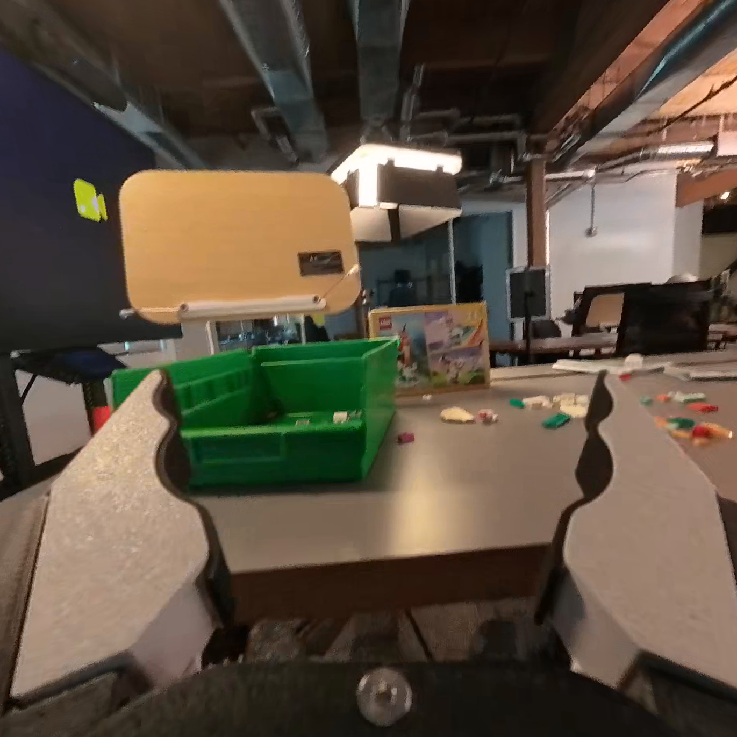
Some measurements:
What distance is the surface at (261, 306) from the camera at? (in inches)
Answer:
26.1
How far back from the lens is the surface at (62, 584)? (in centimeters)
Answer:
6.6
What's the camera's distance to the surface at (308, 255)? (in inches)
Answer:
28.1
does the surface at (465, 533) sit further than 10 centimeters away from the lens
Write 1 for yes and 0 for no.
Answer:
1
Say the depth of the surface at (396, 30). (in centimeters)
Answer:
314.9
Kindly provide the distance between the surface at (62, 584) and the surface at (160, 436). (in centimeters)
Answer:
3.6
